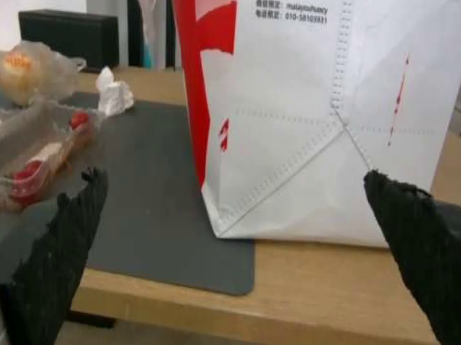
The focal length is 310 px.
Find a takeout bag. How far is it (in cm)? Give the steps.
Location: (316, 77)
Endpoints: (187, 98), (456, 98)
Size in the image = 456 − 187 = 269 px
Real size ≈ 24.4 cm
Depth = focal length × real size ÷ size in the image = 310 × 24.4 ÷ 269 = 28.1 cm
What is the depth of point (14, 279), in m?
0.068
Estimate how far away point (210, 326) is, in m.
0.256
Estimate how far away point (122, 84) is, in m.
0.541
